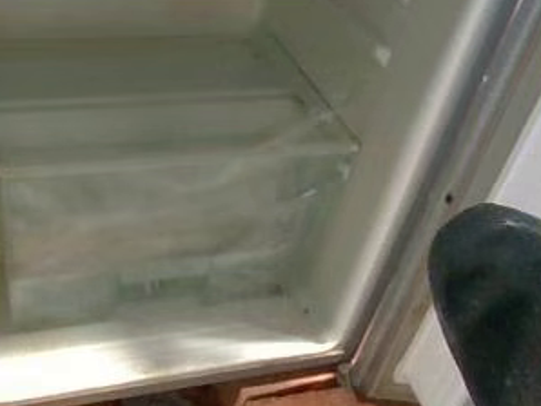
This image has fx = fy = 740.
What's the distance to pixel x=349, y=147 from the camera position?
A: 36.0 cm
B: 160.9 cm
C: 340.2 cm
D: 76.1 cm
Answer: D
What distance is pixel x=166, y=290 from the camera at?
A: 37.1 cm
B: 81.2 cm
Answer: B
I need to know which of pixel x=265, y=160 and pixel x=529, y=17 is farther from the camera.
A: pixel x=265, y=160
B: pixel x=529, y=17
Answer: A
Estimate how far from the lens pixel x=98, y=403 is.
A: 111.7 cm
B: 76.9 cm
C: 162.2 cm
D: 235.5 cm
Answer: B
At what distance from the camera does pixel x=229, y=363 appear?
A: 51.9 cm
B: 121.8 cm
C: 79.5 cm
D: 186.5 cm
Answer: C
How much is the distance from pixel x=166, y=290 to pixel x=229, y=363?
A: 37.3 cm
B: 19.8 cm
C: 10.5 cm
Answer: C
